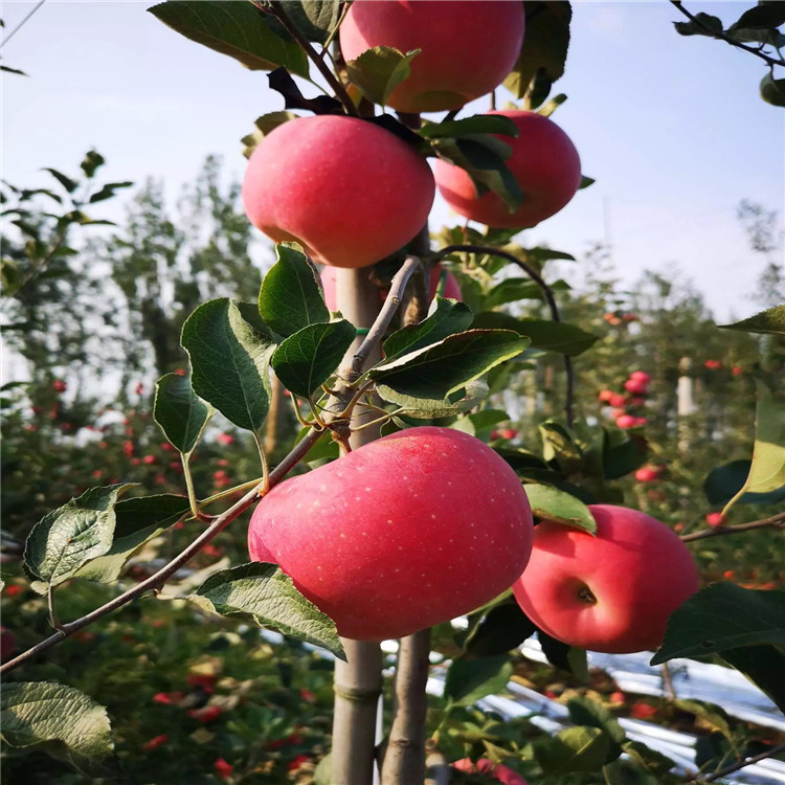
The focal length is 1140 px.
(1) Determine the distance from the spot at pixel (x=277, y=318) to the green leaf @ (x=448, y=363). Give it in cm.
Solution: approx. 5.8 cm
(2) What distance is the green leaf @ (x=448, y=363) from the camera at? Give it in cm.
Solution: approx. 35.6 cm
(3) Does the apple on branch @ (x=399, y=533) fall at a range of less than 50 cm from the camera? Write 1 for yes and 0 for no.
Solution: 1
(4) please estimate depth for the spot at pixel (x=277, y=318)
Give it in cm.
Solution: approx. 36.9 cm
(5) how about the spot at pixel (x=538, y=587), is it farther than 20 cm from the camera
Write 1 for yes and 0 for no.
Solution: 1
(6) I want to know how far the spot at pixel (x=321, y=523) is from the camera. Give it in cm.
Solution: approx. 36.4 cm
